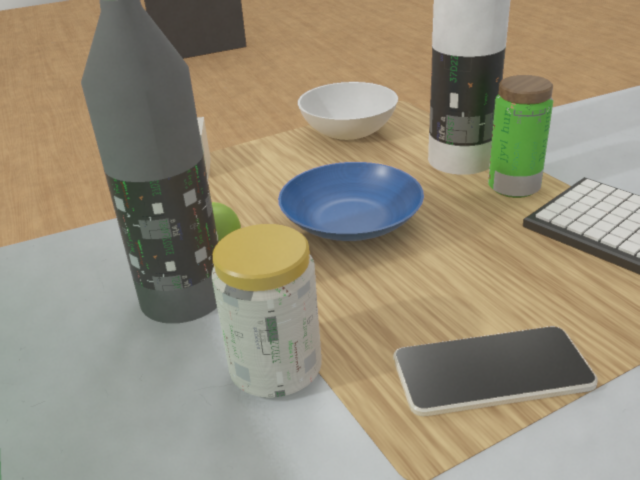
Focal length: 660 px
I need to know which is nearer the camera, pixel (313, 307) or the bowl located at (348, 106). Pixel (313, 307)
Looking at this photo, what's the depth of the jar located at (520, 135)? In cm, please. Approx. 74.6 centimeters
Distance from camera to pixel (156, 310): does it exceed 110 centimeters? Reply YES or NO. NO
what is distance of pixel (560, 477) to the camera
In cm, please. Approx. 46.9 centimeters
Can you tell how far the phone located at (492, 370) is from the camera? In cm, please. Approx. 54.7 centimeters
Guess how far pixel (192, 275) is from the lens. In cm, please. Approx. 61.4 centimeters
